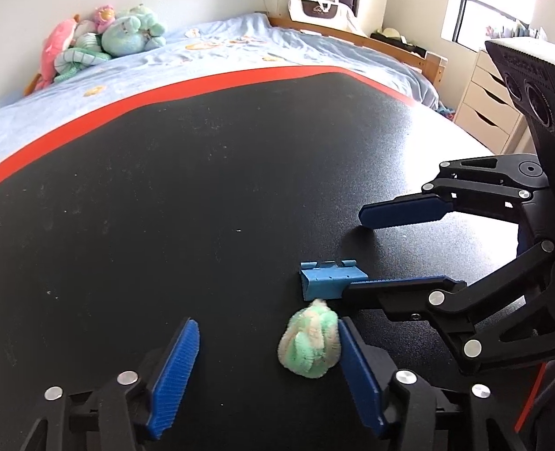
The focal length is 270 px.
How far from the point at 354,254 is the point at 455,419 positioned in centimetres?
11.1

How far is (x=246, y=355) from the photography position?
0.368 ft

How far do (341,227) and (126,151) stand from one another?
0.198m

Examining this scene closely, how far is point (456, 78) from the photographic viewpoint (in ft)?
4.845

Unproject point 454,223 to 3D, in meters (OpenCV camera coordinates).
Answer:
(0.143, -0.006, 0.187)

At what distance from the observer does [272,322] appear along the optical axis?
12.5 cm

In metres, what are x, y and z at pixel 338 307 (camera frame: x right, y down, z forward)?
(0.032, 0.041, 0.132)

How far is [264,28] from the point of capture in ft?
3.738

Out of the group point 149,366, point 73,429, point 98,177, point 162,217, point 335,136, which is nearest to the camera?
point 73,429

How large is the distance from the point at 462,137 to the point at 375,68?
0.573 m

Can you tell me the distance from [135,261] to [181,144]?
0.124 meters

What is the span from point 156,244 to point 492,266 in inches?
9.45

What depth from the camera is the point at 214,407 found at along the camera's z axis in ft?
0.309

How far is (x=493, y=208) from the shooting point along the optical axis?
10.9 centimetres

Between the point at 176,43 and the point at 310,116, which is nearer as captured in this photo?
the point at 310,116

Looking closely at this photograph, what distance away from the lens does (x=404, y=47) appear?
148.2cm

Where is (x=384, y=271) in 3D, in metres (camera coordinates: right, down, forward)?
(0.063, 0.026, 0.150)

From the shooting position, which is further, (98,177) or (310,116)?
(310,116)

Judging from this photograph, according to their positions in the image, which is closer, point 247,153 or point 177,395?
point 177,395

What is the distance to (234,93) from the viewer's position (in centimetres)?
31.5

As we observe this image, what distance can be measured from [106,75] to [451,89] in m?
2.135

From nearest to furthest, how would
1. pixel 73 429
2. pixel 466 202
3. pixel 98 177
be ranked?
pixel 73 429, pixel 466 202, pixel 98 177

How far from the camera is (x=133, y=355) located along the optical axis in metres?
0.105
